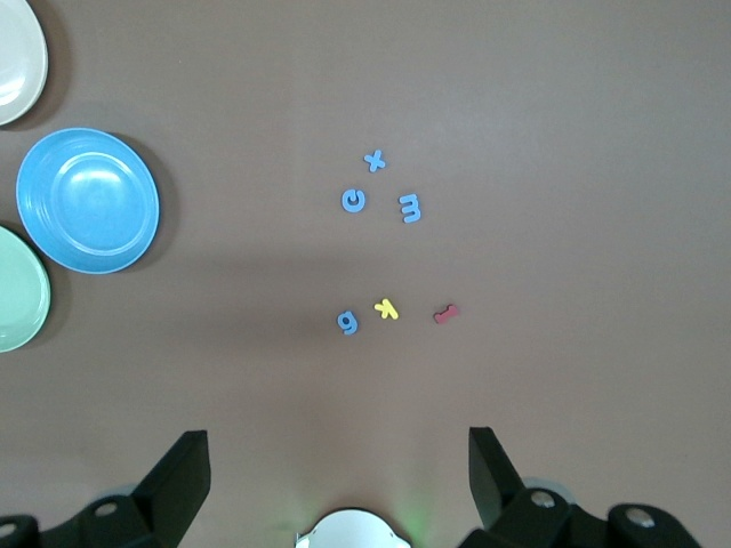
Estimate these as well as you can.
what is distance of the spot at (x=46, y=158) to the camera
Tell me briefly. Looks like 23.7 inches.
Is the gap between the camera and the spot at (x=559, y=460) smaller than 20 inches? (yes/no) No.
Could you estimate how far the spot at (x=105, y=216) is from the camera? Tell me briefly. Somewhere near 24.6 inches.
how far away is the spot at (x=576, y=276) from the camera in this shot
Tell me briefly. 24.6 inches, roughly.
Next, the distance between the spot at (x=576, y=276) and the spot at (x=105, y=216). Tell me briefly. They're about 26.5 inches apart.
